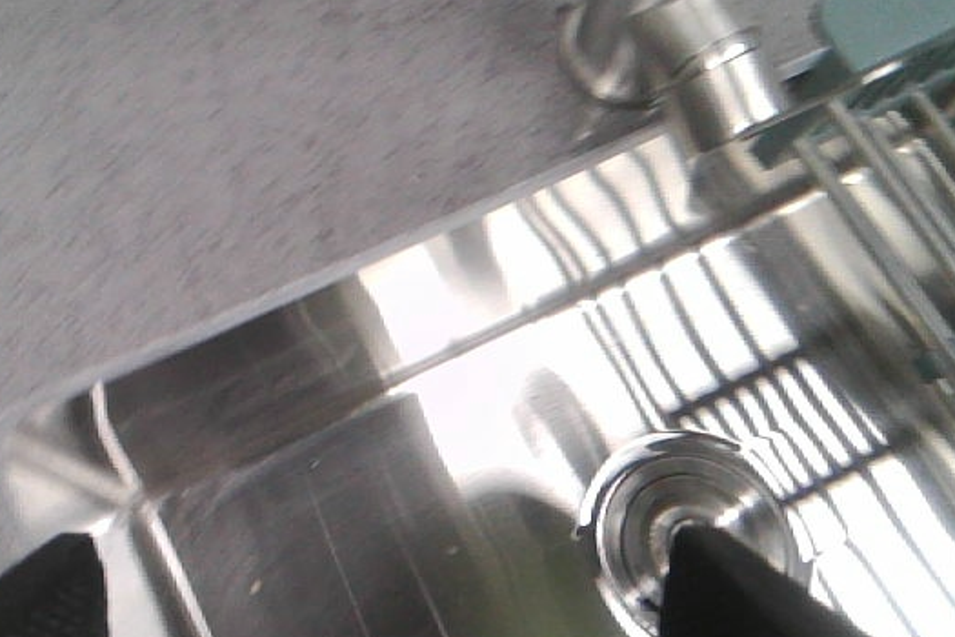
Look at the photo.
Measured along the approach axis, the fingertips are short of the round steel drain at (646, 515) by 33.5cm.
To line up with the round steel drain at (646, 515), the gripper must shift right.
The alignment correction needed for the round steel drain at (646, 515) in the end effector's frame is 15.1cm right and 19.4cm down.
